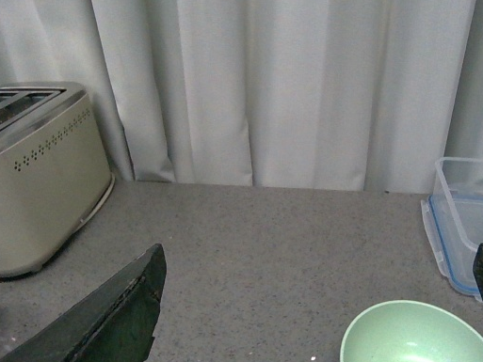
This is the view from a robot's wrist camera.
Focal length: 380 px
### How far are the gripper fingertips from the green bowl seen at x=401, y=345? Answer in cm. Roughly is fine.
33cm.

